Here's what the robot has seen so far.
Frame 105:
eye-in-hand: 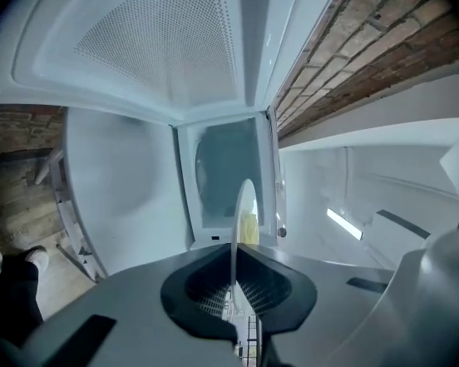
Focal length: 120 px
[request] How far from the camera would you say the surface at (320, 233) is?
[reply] 10 feet
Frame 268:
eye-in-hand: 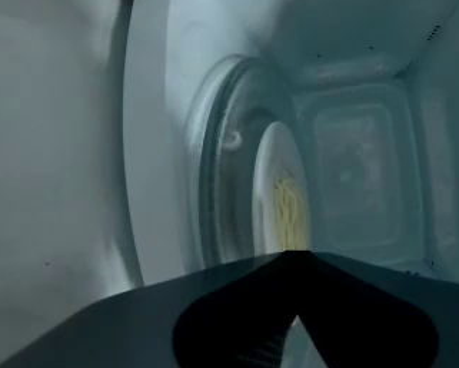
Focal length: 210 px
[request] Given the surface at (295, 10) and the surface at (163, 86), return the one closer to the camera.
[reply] The surface at (163, 86)
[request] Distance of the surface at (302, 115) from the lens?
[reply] 1 foot
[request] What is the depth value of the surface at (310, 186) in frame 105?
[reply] 10 feet
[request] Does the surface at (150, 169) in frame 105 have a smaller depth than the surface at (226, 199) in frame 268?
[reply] No
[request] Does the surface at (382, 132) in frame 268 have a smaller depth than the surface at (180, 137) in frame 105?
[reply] Yes
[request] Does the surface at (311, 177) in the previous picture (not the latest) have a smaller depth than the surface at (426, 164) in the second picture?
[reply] No
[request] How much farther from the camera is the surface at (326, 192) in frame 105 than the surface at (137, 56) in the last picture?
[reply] 8 feet
